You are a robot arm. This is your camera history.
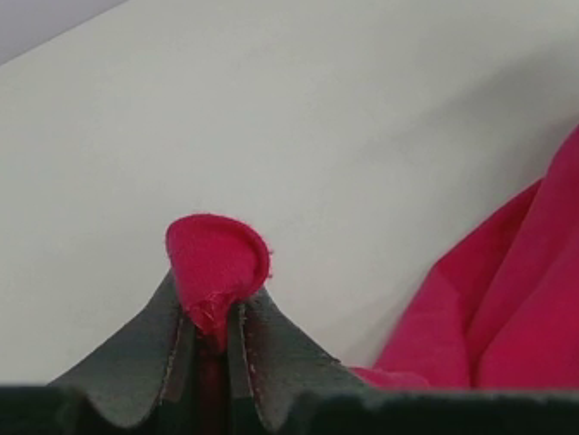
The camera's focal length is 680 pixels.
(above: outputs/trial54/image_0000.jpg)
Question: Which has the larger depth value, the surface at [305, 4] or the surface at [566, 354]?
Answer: surface at [305, 4]

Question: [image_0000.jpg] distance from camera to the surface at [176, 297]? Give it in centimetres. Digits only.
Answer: 11.1

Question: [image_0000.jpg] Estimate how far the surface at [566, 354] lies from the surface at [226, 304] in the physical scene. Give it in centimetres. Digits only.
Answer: 28.4

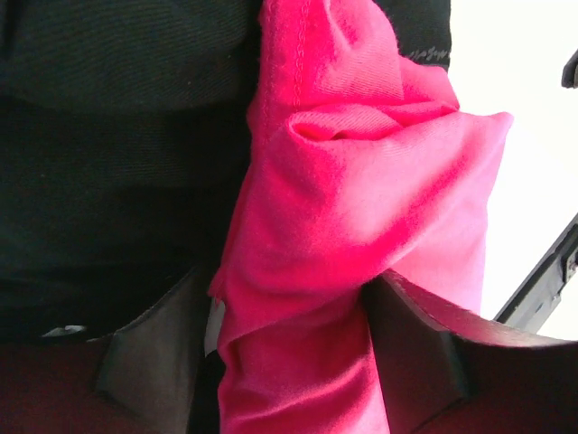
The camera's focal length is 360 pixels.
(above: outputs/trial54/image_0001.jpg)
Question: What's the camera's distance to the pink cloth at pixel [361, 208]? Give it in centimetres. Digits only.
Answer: 10.4

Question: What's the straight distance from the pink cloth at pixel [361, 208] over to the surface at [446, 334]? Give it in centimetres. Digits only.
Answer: 4.3

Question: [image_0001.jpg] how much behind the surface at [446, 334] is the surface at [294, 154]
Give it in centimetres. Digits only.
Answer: 2.2

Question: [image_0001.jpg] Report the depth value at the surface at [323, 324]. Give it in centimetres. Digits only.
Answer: 12.2

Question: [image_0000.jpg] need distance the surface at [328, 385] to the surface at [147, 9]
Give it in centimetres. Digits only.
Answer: 51.7

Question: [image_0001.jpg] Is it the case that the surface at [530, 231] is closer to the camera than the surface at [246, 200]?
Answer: No

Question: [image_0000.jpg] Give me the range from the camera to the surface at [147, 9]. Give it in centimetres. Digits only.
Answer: 54.3

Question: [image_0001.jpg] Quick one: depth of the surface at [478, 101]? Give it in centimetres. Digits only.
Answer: 28.7

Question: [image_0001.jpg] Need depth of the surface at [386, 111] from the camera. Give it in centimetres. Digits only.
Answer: 11.1

